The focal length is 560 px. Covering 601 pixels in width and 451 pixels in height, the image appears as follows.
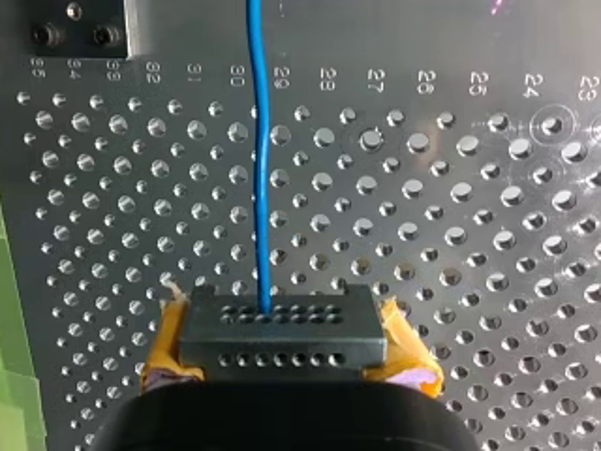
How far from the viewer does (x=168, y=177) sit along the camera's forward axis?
0.273 meters

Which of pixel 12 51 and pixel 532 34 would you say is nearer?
pixel 532 34

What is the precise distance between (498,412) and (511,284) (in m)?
0.071

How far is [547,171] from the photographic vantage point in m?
0.240

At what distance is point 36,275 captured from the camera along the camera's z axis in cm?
31.2

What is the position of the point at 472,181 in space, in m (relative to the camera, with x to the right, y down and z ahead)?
(0.072, -0.018, 0.243)

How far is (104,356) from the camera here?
1.058 feet

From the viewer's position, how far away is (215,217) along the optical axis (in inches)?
10.84

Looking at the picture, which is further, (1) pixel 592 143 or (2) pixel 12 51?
(2) pixel 12 51

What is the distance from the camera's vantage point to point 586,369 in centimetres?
26.3

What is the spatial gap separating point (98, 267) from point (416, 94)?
0.188 meters

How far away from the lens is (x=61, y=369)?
0.334m

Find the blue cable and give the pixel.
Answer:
(261, 188)

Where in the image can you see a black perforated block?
[284,339]

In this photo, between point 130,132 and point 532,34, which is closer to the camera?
point 532,34

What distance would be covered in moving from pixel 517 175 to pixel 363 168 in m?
0.063

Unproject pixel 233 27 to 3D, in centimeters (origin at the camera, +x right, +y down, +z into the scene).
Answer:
(-2.8, -8.4, 24.2)

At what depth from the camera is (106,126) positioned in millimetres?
271

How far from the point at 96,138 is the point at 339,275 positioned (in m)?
0.136
